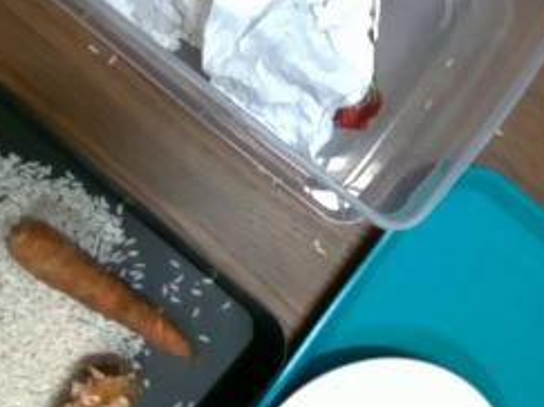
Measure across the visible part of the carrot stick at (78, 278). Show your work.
Real size ≈ 11.8 cm
Edge pixels: (12, 228), (182, 357)
Apparent size = √((182 − 12)² + (357 − 228)²) = 213 px
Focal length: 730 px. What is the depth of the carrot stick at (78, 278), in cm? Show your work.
Depth = focal length × real size ÷ apparent size = 730 × 11.8 ÷ 213 = 40.4 cm
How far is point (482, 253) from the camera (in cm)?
47.3
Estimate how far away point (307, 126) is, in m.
0.414
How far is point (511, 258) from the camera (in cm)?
47.8
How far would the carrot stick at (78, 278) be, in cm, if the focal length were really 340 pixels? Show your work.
Depth = focal length × real size ÷ apparent size = 340 × 11.8 ÷ 213 = 18.8 cm
